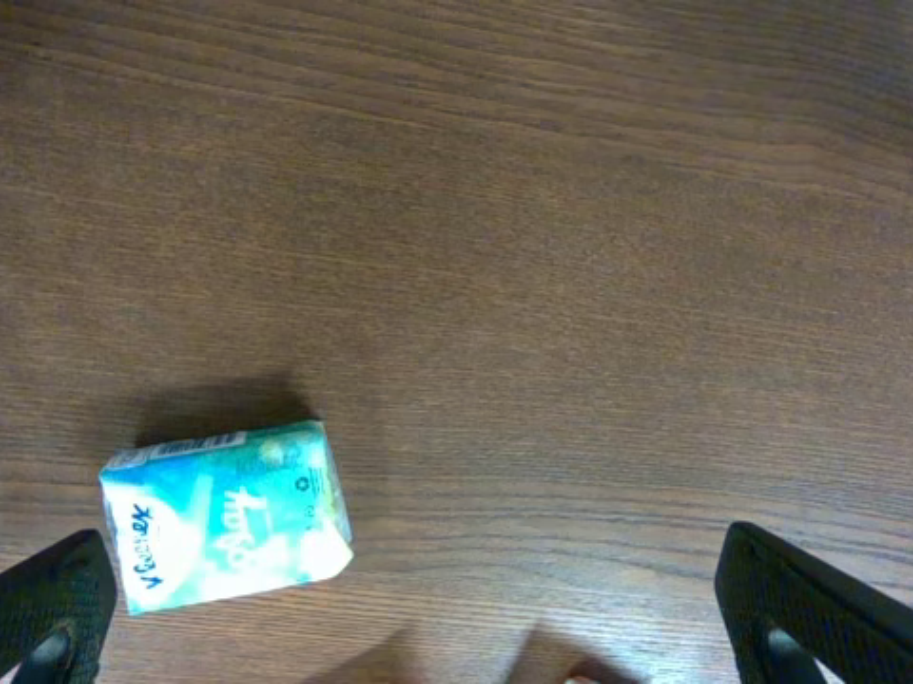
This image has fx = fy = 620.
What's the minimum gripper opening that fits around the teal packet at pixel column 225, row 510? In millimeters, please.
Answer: Just about 53 millimeters.
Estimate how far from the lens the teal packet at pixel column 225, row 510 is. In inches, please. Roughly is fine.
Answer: About 8 inches.
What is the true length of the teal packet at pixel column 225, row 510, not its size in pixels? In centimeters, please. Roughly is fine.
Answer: 8 centimeters, roughly.
